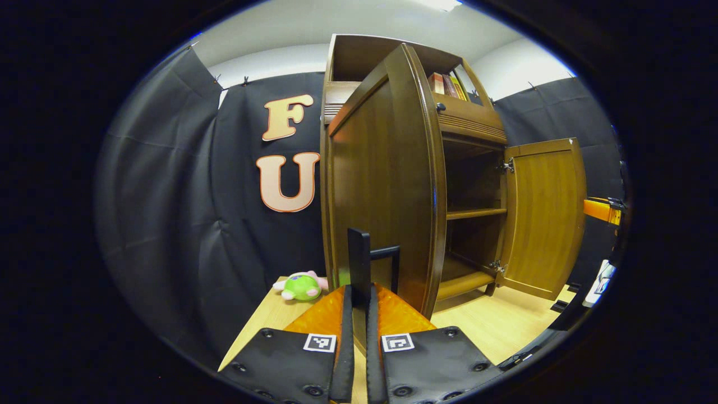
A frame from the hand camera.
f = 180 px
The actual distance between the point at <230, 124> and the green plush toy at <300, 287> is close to 39.6 in.
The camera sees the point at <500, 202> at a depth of 18.4 in.
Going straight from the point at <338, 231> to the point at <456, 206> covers 23.3 in.
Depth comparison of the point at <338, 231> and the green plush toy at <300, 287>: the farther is the green plush toy at <300, 287>.
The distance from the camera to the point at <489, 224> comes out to 20.8 in.
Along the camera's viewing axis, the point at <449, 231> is 31.3 in out.
